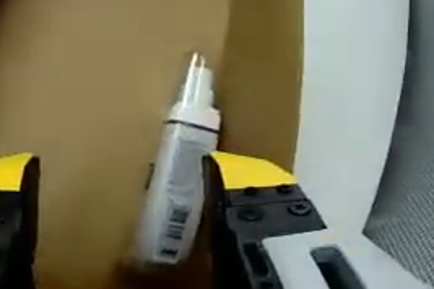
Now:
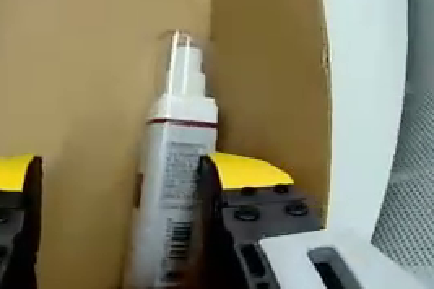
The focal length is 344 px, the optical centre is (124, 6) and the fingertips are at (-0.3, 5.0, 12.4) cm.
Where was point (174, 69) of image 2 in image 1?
[189, 82]
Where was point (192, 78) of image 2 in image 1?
[203, 92]
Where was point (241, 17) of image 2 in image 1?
[249, 44]
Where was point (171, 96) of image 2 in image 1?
[184, 104]
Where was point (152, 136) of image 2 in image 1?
[165, 134]
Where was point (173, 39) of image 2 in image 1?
[191, 59]
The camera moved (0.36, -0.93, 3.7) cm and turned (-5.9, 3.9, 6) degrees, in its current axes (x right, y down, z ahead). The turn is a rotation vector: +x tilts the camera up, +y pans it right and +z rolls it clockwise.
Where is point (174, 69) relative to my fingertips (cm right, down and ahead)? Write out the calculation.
In image 1: (189, 82)
Lens distortion: small
Without the rotation = (189, 82) rotated by (5.9, -3.9, -6) degrees = (170, 39)
Parallax in y = 39 - 69 = -30 px
Pixels from centre = 39 - 6 = 33 px
Depth = (focal length × move down - pixels from centre × move ahead) / parallax = (344 × (-0.93) - 33 × 3.7) / (-30) = (-319.92 - 122.1) / (-30) = -442.02 / (-30) = 14.7 cm
Right of the camera = (x - centre x) × depth / focal length = (174 - 124) × 14.7 / 344 = 2.1 cm
Down from the camera = (y - centre y) × depth / focal length = (69 - 6) × 14.7 / 344 = 2.7 cm
From the fingertips = (right, down, depth) - fingertips = (2.1, 2.7, 14.7) - (-0.3, 5.0, 12.4) = (2.4, -2.3, 2.3) cm
If I closed now, would that point be between the fingertips? no
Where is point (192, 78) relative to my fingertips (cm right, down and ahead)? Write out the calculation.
In image 1: (203, 92)
Lens distortion: small
Without the rotation = (203, 92) rotated by (5.9, -3.9, -6) degrees = (184, 47)
Parallax in y = 47 - 78 = -31 px
Pixels from centre = 47 - 6 = 41 px
Depth = (focal length × move down - pixels from centre × move ahead) / parallax = (344 × (-0.93) - 41 × 3.7) / (-31) = (-319.92 - 151.7) / (-31) = -471.62 / (-31) = 15.2 cm
Right of the camera ≈ 3.1 cm
Down from the camera ≈ 3.3 cm
From the fingertips = (right, down, depth) - fingertips = (3.1, 3.3, 15.2) - (-0.3, 5.0, 12.4) = (3.4, -1.7, 2.8) cm
If I closed now, would that point be between the fingertips? no
